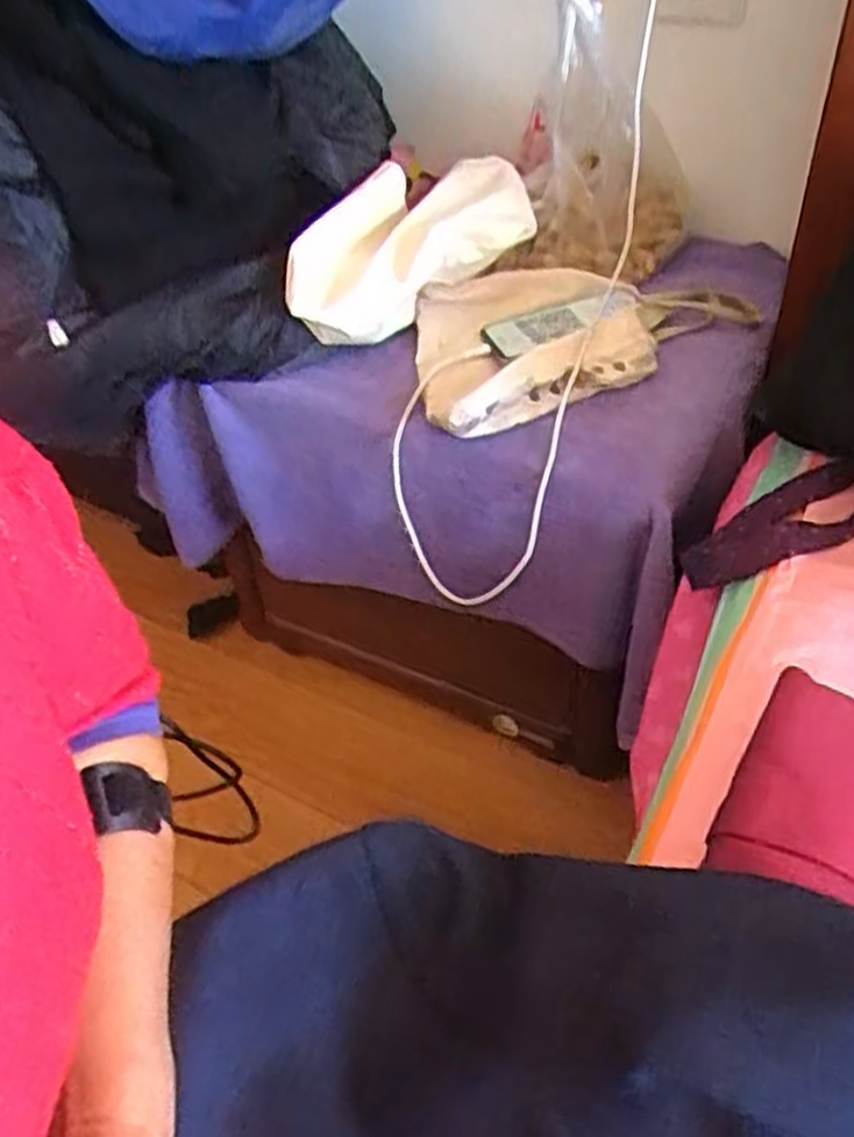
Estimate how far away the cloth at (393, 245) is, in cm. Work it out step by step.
Edges: (295, 318), (510, 162)
Physical span: about 26.3 cm
Span in the image = sqrt((510 - 295)^2 + (318 - 162)^2) = 266 px
Focal length: about 910 px
Distance = focal length * physical span / span in the image = 910 * 26.3 / 266 = 90.0 cm
